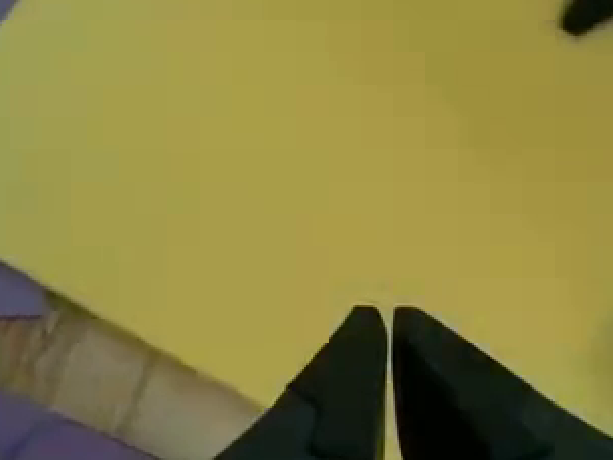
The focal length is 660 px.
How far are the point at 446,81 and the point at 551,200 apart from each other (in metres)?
0.089

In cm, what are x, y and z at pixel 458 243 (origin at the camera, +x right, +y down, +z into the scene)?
(7.5, 0.6, 31.7)

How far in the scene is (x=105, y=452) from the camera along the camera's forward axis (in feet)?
0.737

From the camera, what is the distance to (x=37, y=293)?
0.735ft

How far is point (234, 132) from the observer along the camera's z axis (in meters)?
0.270

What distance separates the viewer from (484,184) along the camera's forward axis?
333 millimetres

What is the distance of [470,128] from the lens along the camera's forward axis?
33.7cm

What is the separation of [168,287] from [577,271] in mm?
229

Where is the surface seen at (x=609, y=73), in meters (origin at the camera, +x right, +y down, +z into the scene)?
(0.193, -0.099, 0.405)

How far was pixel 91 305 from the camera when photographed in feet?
0.761

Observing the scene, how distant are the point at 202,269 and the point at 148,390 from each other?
0.160ft

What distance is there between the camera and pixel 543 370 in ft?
1.073

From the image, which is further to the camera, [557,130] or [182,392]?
[557,130]

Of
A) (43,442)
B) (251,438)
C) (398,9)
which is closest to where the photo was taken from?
(251,438)

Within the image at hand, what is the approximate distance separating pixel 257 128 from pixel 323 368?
0.206m

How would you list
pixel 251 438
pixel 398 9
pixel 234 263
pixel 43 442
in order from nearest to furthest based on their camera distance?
1. pixel 251 438
2. pixel 43 442
3. pixel 234 263
4. pixel 398 9

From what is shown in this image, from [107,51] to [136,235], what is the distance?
0.072 metres

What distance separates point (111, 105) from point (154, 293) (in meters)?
0.072

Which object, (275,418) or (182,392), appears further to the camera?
(182,392)

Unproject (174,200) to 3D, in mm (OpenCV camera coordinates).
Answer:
(-50, -11, 252)

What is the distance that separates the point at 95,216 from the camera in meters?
0.238

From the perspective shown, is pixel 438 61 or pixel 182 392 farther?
pixel 438 61

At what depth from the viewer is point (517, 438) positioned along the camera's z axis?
0.062 m
